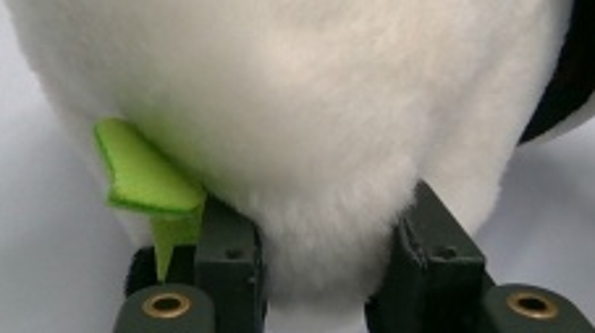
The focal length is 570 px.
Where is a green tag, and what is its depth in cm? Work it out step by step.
Location: (155, 192)
Opposite edges: (105, 121), (188, 243)
Apparent span = √((188 − 105)² + (243 − 121)²) = 148 px
Actual span ≈ 2.3 cm
Distance = focal length × actual span ÷ apparent span = 570 × 2.3 ÷ 148 = 8.9 cm
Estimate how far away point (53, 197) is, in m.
0.162
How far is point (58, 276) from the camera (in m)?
0.150
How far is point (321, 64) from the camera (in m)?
0.093
